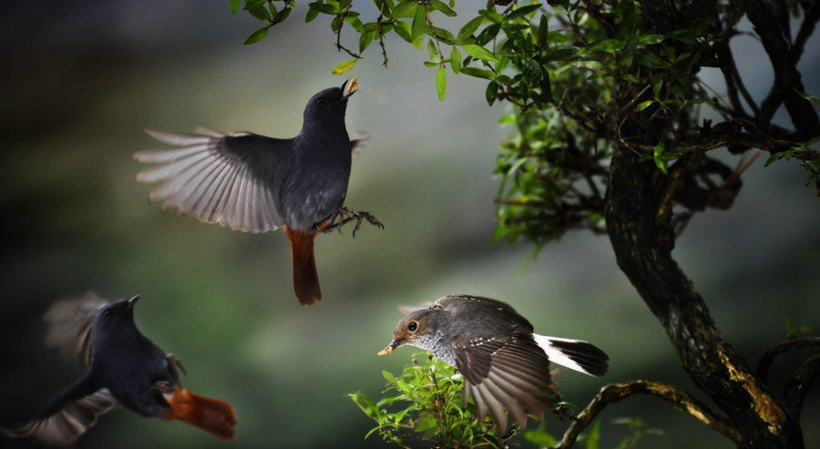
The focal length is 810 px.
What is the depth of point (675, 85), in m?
0.439
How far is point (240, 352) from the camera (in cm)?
53.9
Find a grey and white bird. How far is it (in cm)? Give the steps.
Location: (496, 353)
Edge pixels: (401, 321), (599, 375)
Size in pixels = √((599 - 401)² + (375 - 321)²) = 205 px
Actual size ≈ 10.5 cm
Distance from the camera = focal length × actual size / size in pixels = 810 × 10.5 / 205 = 41.5 cm
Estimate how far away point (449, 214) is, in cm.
59.2
